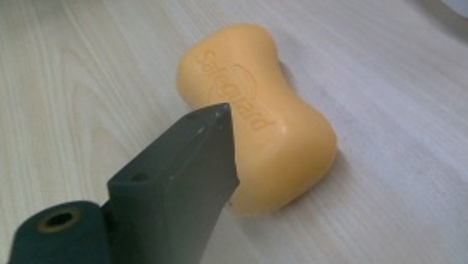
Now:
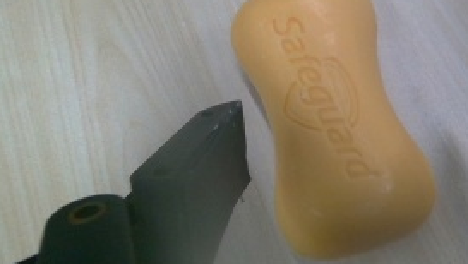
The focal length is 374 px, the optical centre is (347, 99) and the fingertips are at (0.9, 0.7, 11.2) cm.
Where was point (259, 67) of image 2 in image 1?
[190, 89]
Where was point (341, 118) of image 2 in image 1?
[244, 97]
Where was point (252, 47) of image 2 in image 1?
[185, 78]
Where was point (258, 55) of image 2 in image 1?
[188, 81]
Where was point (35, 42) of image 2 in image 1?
[48, 145]
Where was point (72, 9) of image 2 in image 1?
[75, 116]
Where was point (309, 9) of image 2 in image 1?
[218, 42]
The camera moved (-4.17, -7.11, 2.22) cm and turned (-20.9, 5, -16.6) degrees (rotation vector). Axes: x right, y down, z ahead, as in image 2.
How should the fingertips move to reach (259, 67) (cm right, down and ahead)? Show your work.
In image 1: (190, 89)
Lens distortion: small
Corrected for the turn = (190, 89) rotated by (20.9, -5, 16.6) degrees = (163, -116)
Shift in y = -116 − 67 = -183 px
Pixels from centre = -116 − 99 = -215 px
Depth = (focal length × move down − pixels from centre × move ahead) ÷ shift = (374 × (-7.11) − (-215) × 2.22) ÷ (-183) = (-2659.14 − (-477.3)) ÷ (-183) = -2181.84 ÷ (-183) = 11.9 cm
Right of the camera = (x − centre x) × depth ÷ focal length = (259 − 347) × 11.9 ÷ 374 = -2.8 cm
Down from the camera = (y − centre y) × depth ÷ focal length = (67 − 99) × 11.9 ÷ 374 = -1.0 cm
Offset = (right, down, depth) − fingertips = (-2.8, -1.0, 11.9) − (0.9, 0.7, 11.2) = (-3.7, -1.7, 0.7) cm
Between the fingers? maybe
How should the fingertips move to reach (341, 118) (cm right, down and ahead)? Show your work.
In image 1: (244, 97)
Lens distortion: small
Corrected for the turn = (244, 97) rotated by (20.9, -5, 16.6) degrees = (224, -86)
Shift in y = -86 − 118 = -204 px
Pixels from centre = -86 − 99 = -185 px
Depth = (focal length × move down − pixels from centre × move ahead) ÷ shift = (374 × (-7.11) − (-185) × 2.22) ÷ (-204) = (-2659.14 − (-410.7)) ÷ (-204) = -2248.44 ÷ (-204) = 11.0 cm
Right of the camera = (x − centre x) × depth ÷ focal length = (341 − 347) × 11.0 ÷ 374 = -0.2 cm
Down from the camera = (y − centre y) × depth ÷ focal length = (118 − 99) × 11.0 ÷ 374 = 0.6 cm
Offset = (right, down, depth) − fingertips = (-0.2, 0.6, 11.0) − (0.9, 0.7, 11.2) = (-1.1, -0.1, -0.2) cm
Between the fingers? yes
